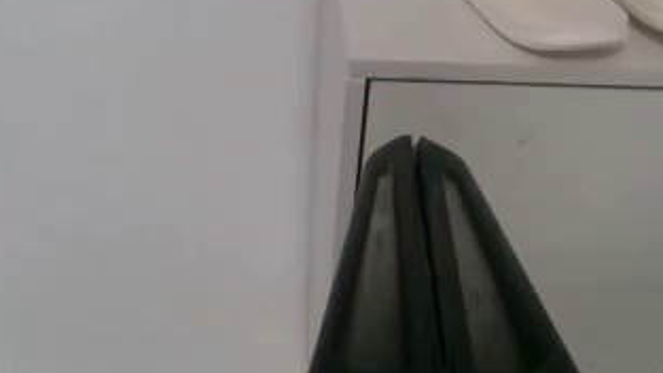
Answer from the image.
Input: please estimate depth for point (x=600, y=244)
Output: 42.2 cm
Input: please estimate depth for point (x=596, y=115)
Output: 35.9 cm
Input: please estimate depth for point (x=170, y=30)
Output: 63.3 cm
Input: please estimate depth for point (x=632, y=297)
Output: 45.9 cm
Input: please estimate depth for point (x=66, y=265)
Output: 79.6 cm
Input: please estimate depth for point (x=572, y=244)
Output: 42.0 cm
